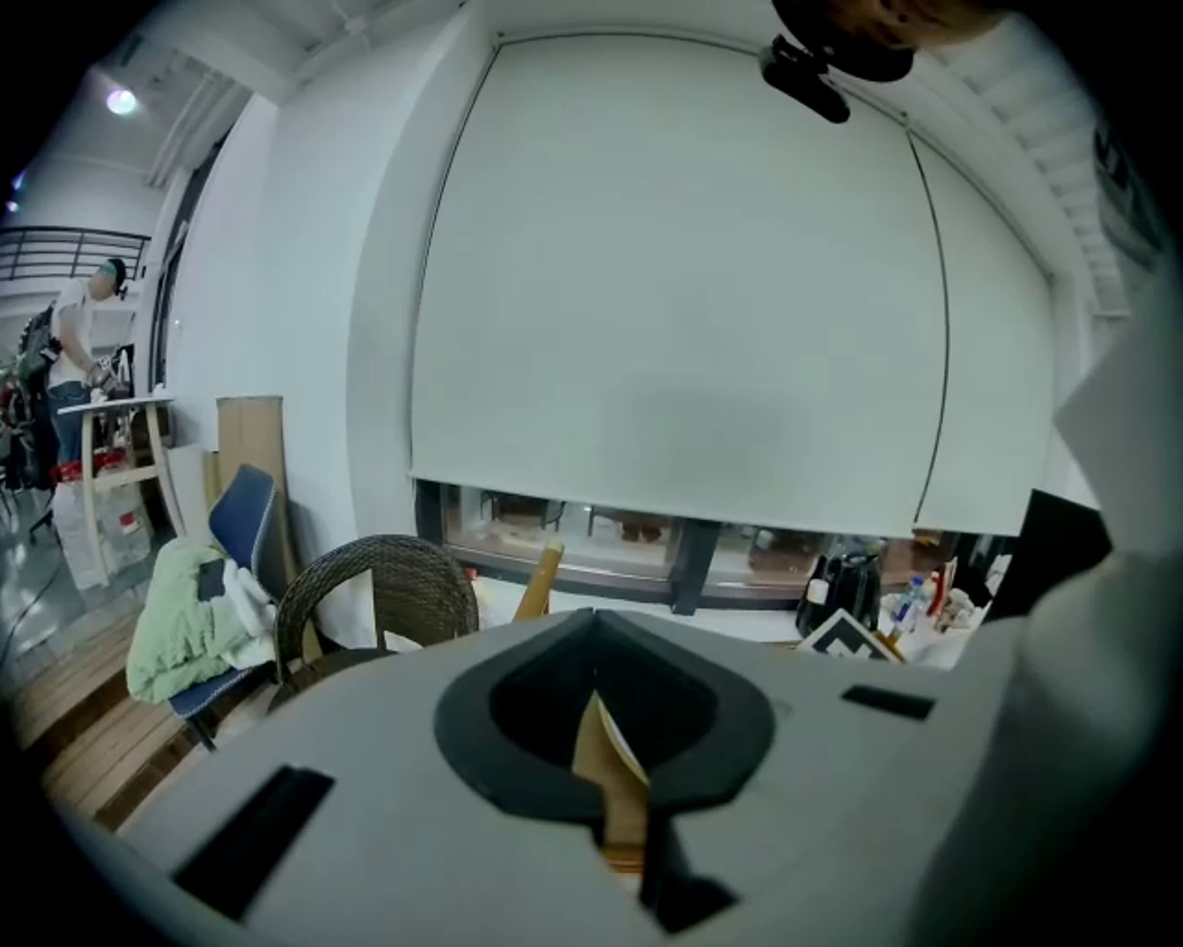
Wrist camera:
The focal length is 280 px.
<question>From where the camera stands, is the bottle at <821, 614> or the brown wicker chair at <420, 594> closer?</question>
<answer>brown wicker chair</answer>
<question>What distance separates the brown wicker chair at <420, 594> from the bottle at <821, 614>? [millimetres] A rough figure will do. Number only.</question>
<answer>1159</answer>
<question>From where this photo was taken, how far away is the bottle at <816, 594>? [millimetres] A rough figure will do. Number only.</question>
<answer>712</answer>
